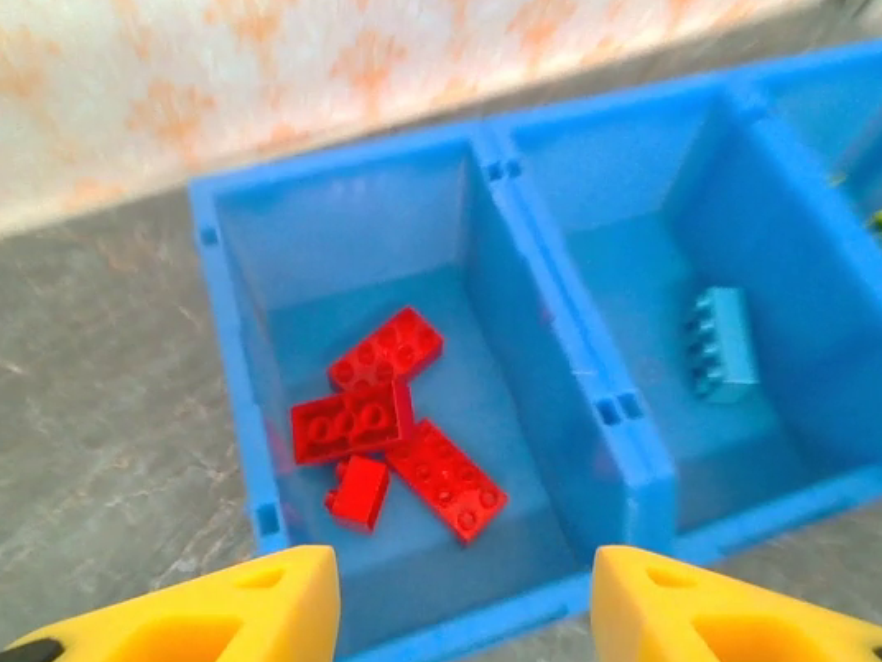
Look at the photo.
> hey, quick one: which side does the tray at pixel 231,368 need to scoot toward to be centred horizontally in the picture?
right
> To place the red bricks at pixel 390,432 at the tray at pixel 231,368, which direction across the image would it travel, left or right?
left
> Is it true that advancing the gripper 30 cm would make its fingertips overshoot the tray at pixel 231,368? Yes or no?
yes
